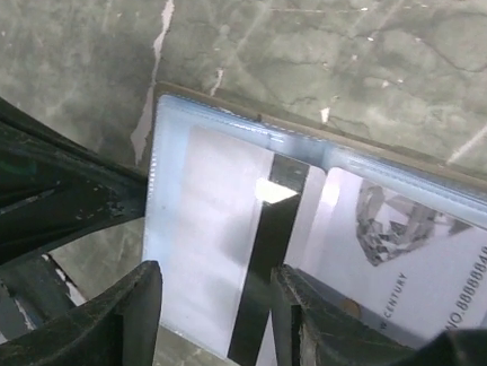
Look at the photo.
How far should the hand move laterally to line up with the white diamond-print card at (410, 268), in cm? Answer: 5.1 centimetres to the right.
